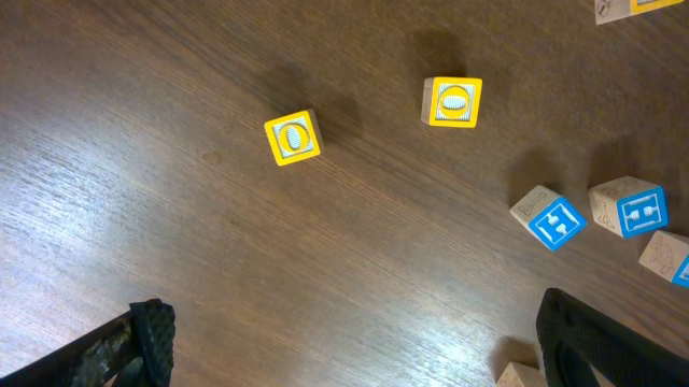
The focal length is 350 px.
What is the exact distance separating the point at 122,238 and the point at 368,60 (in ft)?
0.802

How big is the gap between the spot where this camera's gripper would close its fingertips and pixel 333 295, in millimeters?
209

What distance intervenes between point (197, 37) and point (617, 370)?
0.276m

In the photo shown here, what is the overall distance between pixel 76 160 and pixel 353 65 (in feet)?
0.745

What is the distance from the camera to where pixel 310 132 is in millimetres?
229

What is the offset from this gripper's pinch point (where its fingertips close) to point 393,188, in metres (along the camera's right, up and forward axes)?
(0.038, 0.038, 0.174)

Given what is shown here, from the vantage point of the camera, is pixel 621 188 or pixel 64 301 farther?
pixel 64 301

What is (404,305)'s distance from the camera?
0.976ft

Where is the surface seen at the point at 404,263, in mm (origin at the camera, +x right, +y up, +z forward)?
(49, -57, 287)

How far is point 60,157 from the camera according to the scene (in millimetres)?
271

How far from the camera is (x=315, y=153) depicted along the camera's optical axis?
233 millimetres

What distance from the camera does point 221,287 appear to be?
0.982ft

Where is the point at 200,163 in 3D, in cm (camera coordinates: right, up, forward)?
(-11.1, 2.3, 26.9)

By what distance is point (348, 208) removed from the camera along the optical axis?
0.275 m

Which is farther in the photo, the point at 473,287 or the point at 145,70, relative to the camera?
the point at 473,287

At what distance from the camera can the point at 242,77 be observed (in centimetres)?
25.0

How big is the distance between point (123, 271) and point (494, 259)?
0.312 metres

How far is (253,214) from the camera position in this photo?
0.279 metres

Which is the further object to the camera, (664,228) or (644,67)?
(664,228)

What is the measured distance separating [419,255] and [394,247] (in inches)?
0.84

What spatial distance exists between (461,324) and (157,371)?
0.884ft

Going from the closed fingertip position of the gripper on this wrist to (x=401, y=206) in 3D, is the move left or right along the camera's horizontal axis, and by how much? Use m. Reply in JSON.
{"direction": "right", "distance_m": 0.045}

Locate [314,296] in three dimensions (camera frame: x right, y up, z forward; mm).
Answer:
(-26, -87, 298)

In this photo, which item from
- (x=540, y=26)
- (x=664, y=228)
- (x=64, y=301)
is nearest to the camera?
(x=540, y=26)

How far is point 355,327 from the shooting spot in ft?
1.003

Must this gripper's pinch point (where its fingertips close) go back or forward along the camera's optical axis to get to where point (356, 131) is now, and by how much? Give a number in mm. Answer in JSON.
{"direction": "forward", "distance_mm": 163}

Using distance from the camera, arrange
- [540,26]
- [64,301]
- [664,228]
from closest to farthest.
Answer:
1. [540,26]
2. [664,228]
3. [64,301]
